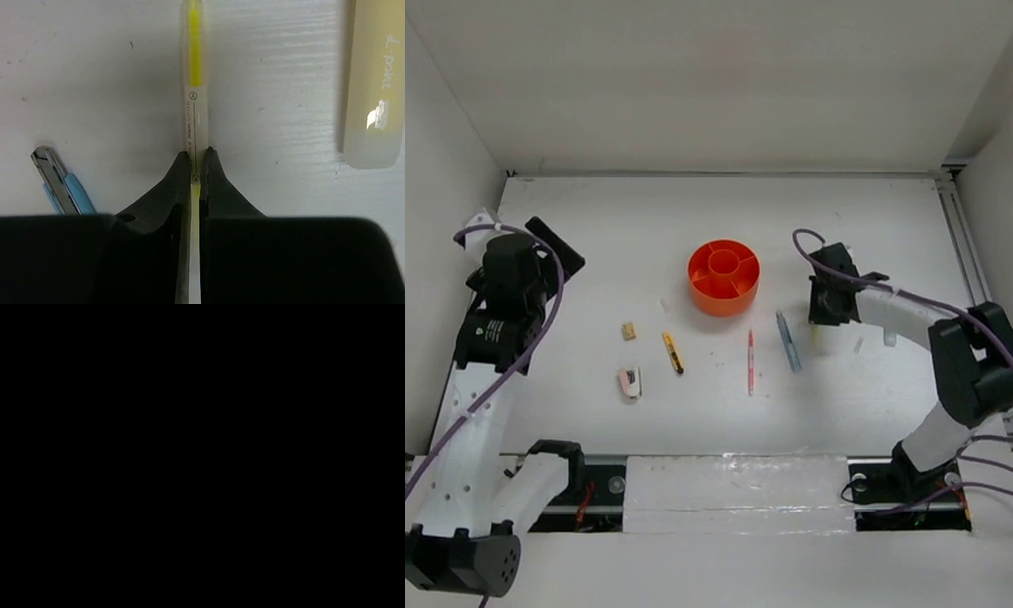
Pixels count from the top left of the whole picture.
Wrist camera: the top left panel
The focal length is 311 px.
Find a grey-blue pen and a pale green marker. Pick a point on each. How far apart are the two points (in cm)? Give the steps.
Grey-blue pen: pixel (64, 185), depth ≈ 15.6 cm
Pale green marker: pixel (386, 45), depth ≈ 11.6 cm
Gap across the image ≈ 15.3 cm
Depth gap = 15.6 - 11.6 = 4.0 cm
Distance = sqrt(gap across the image^2 + depth gap^2) = sqrt(15.3^2 + 4.0^2) = 15.8 cm
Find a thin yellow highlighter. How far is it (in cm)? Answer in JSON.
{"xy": [195, 77], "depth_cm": 13.5}
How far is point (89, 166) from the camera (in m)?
0.157
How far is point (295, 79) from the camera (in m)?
0.135
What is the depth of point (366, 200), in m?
0.155
